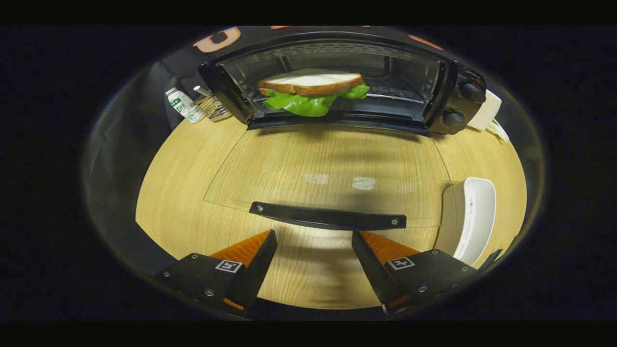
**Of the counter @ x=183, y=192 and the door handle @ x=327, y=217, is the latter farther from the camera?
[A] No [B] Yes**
A

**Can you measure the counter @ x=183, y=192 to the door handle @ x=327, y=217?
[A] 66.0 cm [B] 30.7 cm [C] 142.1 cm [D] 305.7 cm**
B

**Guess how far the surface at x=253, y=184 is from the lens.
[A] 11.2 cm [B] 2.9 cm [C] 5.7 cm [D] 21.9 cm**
D

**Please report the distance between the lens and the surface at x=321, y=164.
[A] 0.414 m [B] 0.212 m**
B

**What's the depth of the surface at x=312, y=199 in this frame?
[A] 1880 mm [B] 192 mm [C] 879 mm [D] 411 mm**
B

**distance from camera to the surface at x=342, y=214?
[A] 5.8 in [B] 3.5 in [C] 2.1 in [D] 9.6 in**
A

